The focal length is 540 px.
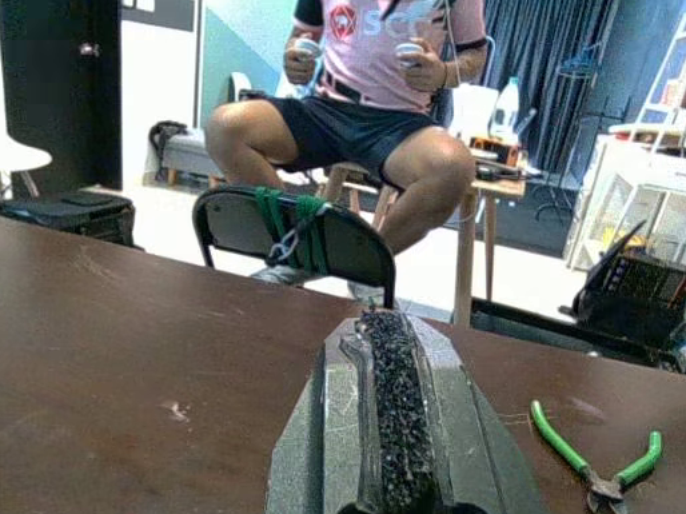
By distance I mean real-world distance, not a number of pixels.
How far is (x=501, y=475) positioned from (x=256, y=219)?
0.917 meters

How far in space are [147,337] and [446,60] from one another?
40.42 inches

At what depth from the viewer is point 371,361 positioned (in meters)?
0.083

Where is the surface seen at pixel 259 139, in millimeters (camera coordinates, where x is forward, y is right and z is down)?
(1178, -181, -254)

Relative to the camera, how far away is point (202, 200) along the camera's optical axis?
991mm

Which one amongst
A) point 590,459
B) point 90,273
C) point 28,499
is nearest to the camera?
point 28,499

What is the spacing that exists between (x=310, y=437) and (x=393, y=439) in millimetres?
11

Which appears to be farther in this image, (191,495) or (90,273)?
(90,273)

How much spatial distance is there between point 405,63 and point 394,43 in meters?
0.078

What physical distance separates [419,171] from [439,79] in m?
0.247

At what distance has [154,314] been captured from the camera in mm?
532

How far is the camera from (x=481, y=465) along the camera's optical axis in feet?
0.238

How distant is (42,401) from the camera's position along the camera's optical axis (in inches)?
15.15

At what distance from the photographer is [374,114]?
49.73 inches

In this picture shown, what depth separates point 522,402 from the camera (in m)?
0.473

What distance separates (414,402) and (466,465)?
1.1cm

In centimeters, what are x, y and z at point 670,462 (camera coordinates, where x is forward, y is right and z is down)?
(42.3, 25.6, 16.1)

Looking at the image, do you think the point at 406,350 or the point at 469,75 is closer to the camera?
the point at 406,350

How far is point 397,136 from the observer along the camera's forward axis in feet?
4.017

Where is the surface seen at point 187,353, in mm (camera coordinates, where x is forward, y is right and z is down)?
(473, -138, 86)

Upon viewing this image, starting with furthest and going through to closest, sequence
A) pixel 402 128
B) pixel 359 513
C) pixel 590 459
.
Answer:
pixel 402 128
pixel 590 459
pixel 359 513

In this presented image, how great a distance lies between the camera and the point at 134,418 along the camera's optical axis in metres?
0.381

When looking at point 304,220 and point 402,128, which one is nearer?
point 304,220
